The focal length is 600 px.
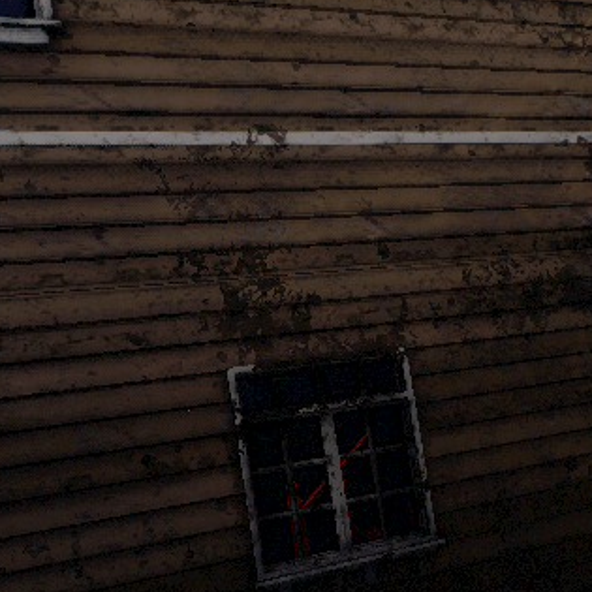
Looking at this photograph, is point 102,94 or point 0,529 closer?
point 0,529

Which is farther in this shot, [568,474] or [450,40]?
[450,40]

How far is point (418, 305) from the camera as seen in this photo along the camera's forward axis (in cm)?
478

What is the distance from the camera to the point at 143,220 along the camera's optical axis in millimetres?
4225

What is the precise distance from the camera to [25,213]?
3994 mm

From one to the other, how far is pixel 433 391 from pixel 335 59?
269 centimetres

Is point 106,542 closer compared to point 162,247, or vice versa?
point 106,542

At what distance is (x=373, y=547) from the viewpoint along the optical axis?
4.18m

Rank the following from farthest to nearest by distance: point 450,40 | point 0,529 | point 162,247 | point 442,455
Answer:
point 450,40 → point 442,455 → point 162,247 → point 0,529

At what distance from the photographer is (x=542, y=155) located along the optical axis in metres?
5.51

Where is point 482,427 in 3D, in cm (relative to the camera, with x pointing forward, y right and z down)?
(472, 148, 107)

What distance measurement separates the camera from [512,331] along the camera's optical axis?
500 cm

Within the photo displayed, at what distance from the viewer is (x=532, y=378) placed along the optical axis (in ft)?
16.3

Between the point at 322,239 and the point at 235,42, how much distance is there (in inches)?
62.2

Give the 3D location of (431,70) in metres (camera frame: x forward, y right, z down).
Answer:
(5.34, 1.11, -1.80)

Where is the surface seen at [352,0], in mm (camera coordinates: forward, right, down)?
(5225, 442, -2276)

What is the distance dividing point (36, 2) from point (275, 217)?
2133 mm

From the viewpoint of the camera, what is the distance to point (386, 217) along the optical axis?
488 centimetres

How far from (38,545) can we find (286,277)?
8.08 feet

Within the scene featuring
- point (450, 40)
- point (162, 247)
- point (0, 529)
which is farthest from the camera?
point (450, 40)

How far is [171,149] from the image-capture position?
174 inches

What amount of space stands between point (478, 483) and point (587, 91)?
369 cm

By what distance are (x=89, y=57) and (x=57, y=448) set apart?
2.67 metres
